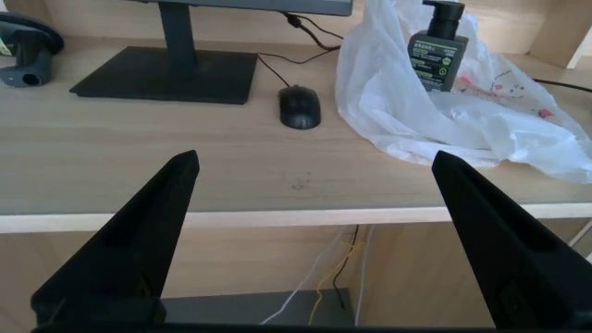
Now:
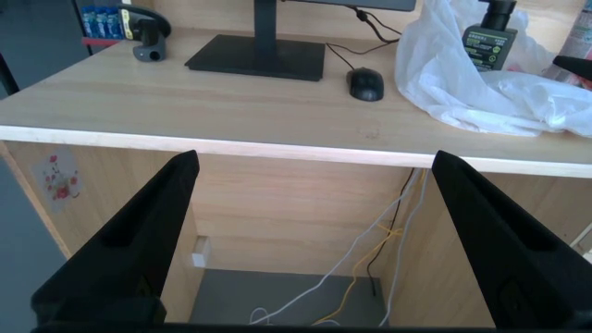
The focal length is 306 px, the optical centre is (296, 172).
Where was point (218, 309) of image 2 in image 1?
out of view
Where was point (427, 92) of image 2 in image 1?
[370, 116]
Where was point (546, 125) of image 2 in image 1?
[506, 158]
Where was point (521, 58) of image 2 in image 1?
[473, 65]
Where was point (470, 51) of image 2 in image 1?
[417, 63]
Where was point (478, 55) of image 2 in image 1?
[427, 68]
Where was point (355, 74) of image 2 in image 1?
[285, 96]
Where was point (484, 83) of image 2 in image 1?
[434, 108]
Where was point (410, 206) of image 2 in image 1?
hidden
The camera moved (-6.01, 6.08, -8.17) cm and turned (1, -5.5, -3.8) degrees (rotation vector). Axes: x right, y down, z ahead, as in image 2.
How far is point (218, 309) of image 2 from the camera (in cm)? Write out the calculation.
Same point in image 1: out of view, so can't triangulate
Estimated depth ≈ 115.3 cm
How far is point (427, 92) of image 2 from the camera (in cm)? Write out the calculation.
Same point in image 1: (370, 116)
Lens distortion: small
With the camera's turn undone = (370, 116) rotated by (-1, 5.5, 3.8) degrees = (405, 126)
Shift in y = 126 - 92 = 34 px
Pixels from centre = 126 - 172 = -46 px
Depth = (focal length · move down - pixels from centre · move ahead) / shift = (306 · 6.08 - (-46) · (-8.17)) / 34 = (1860.48 - 375.82) / 34 = 1484.66 / 34 = 43.7 cm
